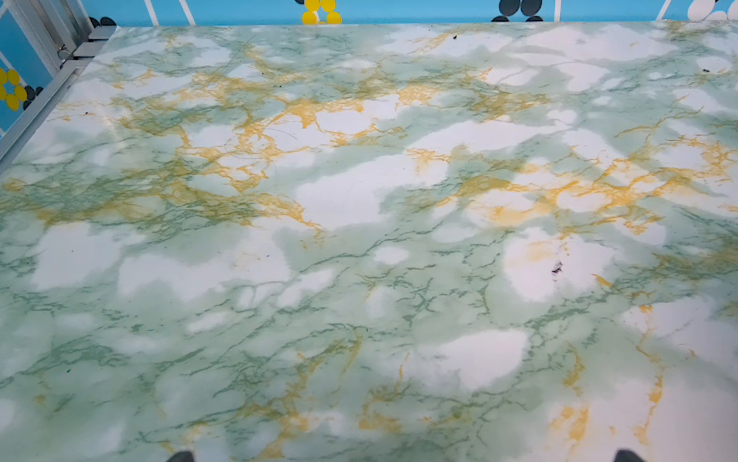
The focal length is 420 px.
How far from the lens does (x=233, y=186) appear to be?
0.257 meters

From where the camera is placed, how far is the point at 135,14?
41.9 centimetres

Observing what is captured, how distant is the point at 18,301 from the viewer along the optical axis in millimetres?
215

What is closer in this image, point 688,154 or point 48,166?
point 688,154

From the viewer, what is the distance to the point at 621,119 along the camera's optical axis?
0.912 ft

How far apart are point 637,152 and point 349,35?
0.800 ft

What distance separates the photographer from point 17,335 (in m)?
0.203

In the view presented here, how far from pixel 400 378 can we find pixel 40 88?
42.8 cm

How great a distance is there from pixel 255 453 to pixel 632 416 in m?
0.150

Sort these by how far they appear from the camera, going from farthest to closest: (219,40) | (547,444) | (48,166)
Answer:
(219,40) > (48,166) > (547,444)

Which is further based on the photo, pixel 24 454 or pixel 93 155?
pixel 93 155

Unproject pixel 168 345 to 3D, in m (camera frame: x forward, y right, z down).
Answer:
(0.196, -0.088, 0.048)

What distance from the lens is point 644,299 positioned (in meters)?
0.194

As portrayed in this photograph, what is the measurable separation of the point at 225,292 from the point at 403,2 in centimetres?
31.9

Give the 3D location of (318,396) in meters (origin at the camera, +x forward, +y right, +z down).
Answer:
(0.177, -0.020, 0.064)

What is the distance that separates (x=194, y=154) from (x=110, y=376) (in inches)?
5.35

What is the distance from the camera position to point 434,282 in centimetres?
20.7

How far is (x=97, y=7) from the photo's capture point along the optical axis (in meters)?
0.416

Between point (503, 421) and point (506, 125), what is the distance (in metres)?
0.184

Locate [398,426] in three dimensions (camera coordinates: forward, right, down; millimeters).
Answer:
(167, 13, 73)

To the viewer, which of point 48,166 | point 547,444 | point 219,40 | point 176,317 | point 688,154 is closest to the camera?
point 547,444

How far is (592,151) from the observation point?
259mm

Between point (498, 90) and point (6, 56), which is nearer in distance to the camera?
point (498, 90)
